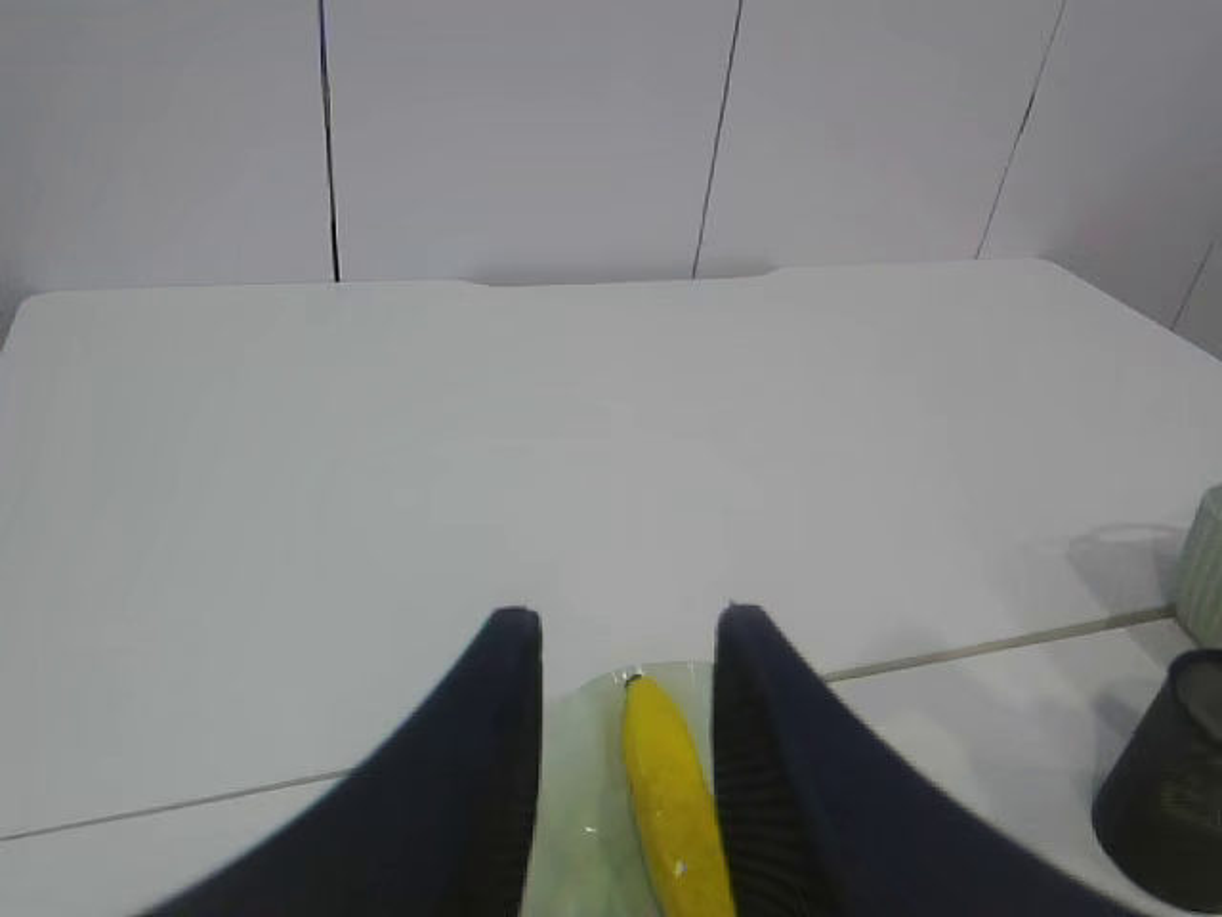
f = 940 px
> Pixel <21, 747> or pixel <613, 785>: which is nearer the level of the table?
pixel <21, 747>
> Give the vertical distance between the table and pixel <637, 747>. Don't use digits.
five centimetres
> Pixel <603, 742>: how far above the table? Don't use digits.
four centimetres
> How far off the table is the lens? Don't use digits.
forty-three centimetres
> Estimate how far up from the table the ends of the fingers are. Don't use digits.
thirty-four centimetres
